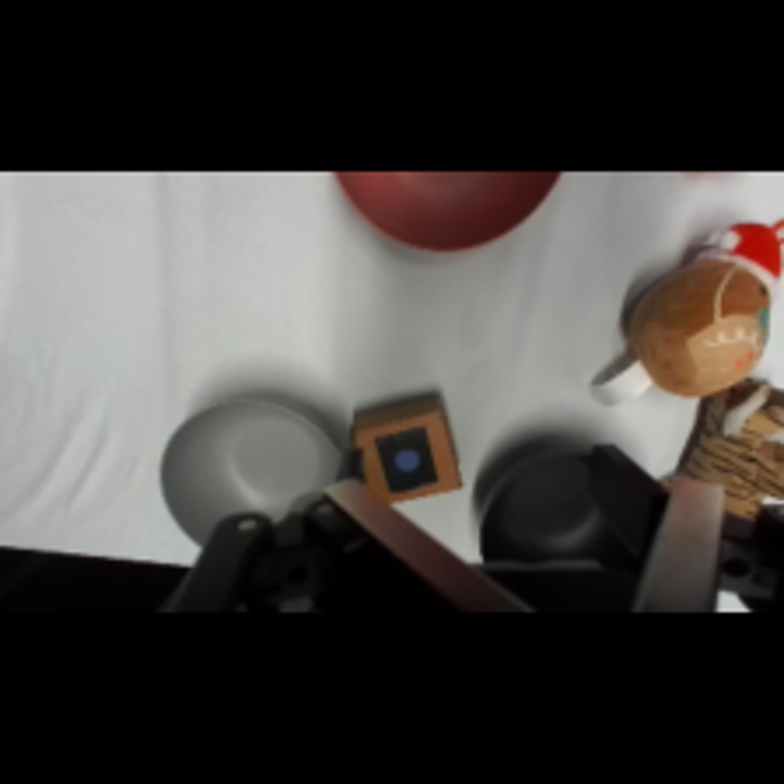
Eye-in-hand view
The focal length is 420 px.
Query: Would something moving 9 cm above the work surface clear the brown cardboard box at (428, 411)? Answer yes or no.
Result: Yes
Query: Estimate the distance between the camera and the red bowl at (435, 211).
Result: Around 34.8 cm
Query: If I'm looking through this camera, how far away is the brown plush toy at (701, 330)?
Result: Around 30.9 cm
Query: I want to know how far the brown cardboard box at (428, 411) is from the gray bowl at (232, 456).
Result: Around 20.7 cm
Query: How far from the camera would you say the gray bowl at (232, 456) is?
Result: Around 43.2 cm
